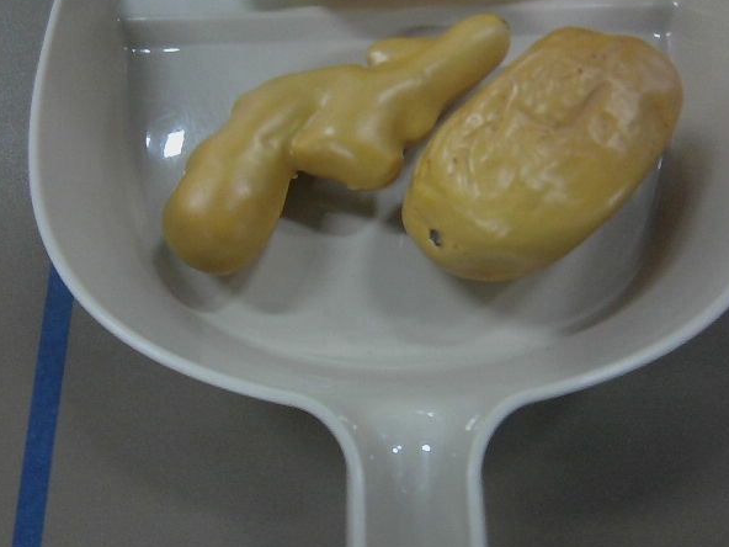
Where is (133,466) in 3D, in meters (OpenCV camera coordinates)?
(-0.079, 0.066, 0.194)

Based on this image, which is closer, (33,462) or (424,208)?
(424,208)

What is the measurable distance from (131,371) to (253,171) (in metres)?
0.09

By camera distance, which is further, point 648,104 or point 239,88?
point 239,88

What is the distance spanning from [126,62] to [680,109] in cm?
19.3

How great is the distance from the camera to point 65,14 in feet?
0.62

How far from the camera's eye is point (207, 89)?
0.22 metres

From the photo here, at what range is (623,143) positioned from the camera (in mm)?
154

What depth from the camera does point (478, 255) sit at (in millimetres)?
163

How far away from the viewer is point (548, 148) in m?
0.15

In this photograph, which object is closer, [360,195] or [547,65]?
[547,65]

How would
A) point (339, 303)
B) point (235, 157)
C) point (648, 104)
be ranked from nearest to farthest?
point (648, 104), point (235, 157), point (339, 303)

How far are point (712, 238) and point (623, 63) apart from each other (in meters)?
0.06

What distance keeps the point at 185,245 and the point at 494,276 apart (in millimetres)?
95

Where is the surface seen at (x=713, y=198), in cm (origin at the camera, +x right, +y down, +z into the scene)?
(11.0, -2.4, 18.0)

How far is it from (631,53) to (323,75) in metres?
0.09

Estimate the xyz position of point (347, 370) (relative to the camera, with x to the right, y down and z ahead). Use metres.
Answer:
(-0.006, 0.032, 0.191)

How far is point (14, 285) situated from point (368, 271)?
0.13 metres

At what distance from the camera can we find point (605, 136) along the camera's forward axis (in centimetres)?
15.4

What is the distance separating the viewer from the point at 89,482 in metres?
0.19

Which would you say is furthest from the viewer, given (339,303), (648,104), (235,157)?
(339,303)

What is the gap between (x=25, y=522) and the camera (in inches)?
7.54

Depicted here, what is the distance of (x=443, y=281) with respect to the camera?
0.20m
